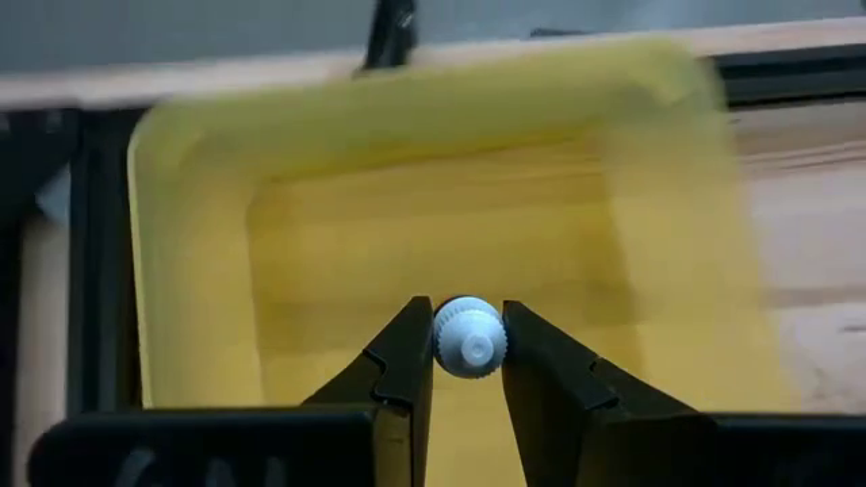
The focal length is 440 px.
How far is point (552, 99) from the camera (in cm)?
16.9
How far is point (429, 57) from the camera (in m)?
0.212
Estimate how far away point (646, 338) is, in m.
0.193
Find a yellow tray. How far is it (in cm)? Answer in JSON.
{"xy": [203, 271], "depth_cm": 19.4}
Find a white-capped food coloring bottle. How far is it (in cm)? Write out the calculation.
Position in the image: (468, 337)
Edges: (470, 296), (470, 378)
Size in the image = 378 - 296 = 82 px
Real size ≈ 1.8 cm
Distance = focal length * real size / size in the image = 440 * 1.8 / 82 = 9.7 cm
